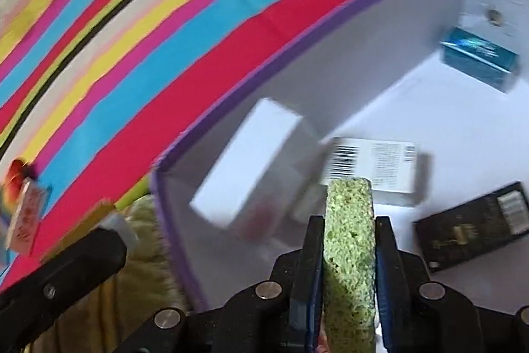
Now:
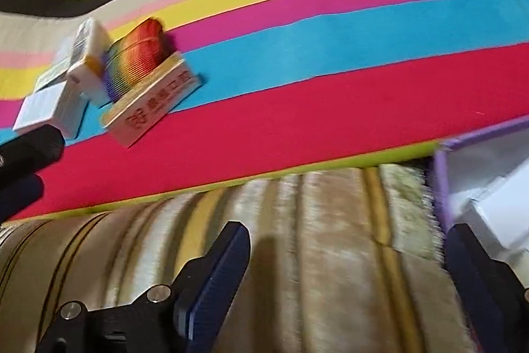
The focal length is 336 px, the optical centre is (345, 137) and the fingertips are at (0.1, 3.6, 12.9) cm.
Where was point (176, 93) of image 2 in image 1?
[36, 206]
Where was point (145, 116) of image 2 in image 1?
[26, 230]
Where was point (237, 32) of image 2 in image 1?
[60, 144]
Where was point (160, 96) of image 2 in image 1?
[28, 213]
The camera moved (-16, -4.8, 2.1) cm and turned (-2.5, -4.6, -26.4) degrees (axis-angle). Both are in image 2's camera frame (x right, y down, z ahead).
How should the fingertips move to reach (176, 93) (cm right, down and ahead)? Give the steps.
Same point in image 1: (36, 206)
Lens distortion: too large to triangulate
Depth by eye ≈ 22.4 cm
Right of the camera ≈ -12.5 cm
Down from the camera ≈ -3.3 cm
From the fingertips = (right, down, depth) - fingertips = (-12.5, -3.3, 22.4) - (0.1, 3.6, 12.9) = (-12.6, -6.9, 9.5) cm
Between the fingers? no
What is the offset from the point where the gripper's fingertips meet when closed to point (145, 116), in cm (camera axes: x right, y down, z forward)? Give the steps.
Same point in image 1: (26, 230)
Lens distortion: too large to triangulate
Depth by eye ≈ 21.3 cm
Right of the camera ≈ -14.6 cm
Down from the camera ≈ -1.5 cm
From the fingertips = (right, down, depth) - fingertips = (-14.6, -1.5, 21.3) - (0.1, 3.6, 12.9) = (-14.7, -5.1, 8.4) cm
Between the fingers? no
